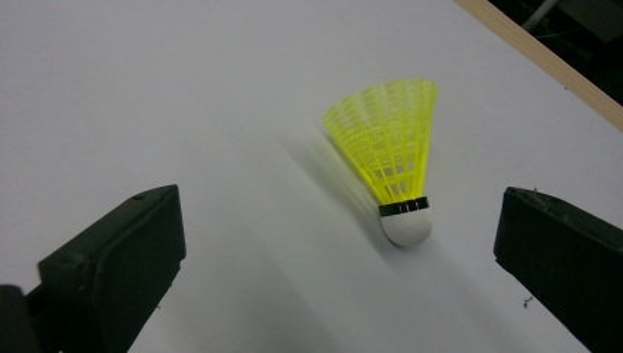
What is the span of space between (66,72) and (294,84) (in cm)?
13.7

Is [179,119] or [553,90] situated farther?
[553,90]

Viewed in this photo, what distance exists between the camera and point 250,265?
0.517 feet

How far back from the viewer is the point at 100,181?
0.529 ft

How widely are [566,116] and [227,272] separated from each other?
0.298 metres

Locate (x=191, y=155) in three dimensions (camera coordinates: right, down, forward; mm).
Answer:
(-67, -12, 179)

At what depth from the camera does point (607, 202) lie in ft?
0.764

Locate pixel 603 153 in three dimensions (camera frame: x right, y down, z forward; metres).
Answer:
(0.237, -0.018, 0.258)

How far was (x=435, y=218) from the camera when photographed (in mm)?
194

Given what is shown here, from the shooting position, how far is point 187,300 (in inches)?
5.67

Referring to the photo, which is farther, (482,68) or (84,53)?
(482,68)

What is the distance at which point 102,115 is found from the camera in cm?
17.9

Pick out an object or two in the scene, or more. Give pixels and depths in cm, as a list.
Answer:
- shuttlecock (390, 155): 16.1 cm

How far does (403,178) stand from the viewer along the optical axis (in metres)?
0.163

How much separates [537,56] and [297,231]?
0.347 metres

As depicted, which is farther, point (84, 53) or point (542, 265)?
point (84, 53)

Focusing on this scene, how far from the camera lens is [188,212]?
16.4 cm

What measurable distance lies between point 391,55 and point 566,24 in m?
1.619
